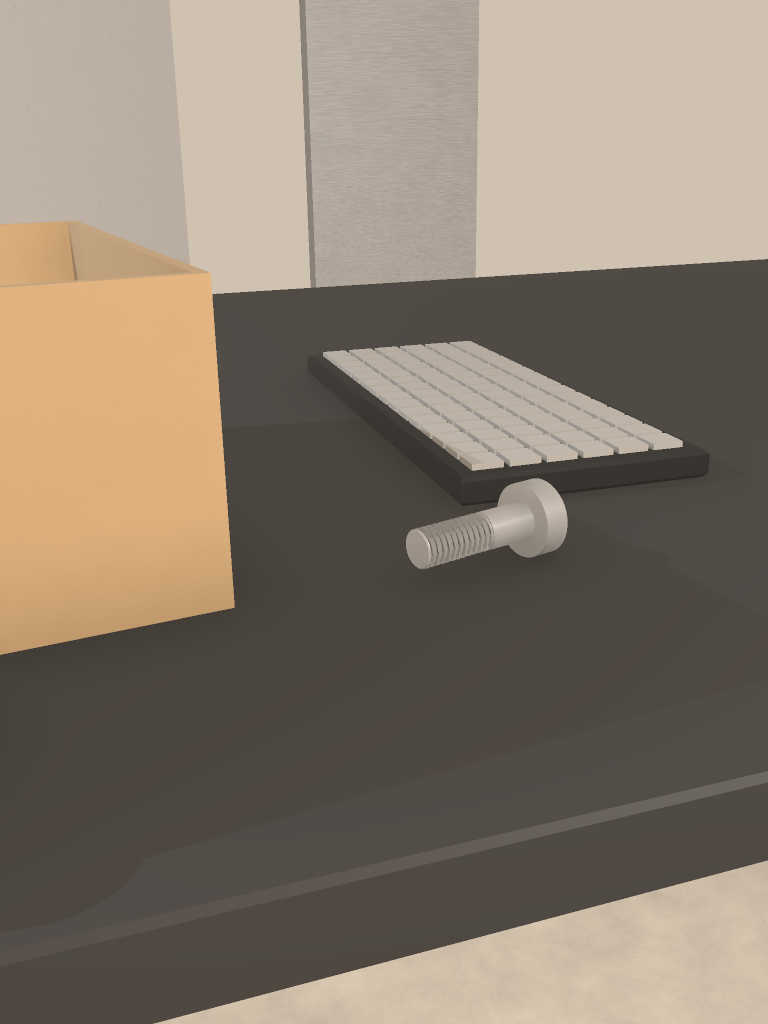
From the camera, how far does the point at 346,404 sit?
653mm

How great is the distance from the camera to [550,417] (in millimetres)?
560

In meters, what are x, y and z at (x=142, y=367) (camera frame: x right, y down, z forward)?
(-0.079, -0.047, 0.340)

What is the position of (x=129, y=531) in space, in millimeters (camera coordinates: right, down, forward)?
(-87, 7, 356)

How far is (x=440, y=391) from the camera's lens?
0.625m

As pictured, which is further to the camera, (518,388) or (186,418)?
(518,388)

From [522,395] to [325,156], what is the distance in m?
1.524

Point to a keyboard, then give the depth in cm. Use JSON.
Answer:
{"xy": [498, 422], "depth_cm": 55.2}

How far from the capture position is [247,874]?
24.4 centimetres

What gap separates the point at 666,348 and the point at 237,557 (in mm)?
499

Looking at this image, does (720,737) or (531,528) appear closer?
(720,737)

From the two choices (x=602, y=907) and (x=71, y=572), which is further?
(x=602, y=907)

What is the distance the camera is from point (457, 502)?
485 millimetres

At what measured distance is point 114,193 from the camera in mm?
4896

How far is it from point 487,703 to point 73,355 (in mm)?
168

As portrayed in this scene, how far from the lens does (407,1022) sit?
3.476ft

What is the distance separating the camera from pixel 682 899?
122.1 centimetres

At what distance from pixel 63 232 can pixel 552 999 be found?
2.981 feet
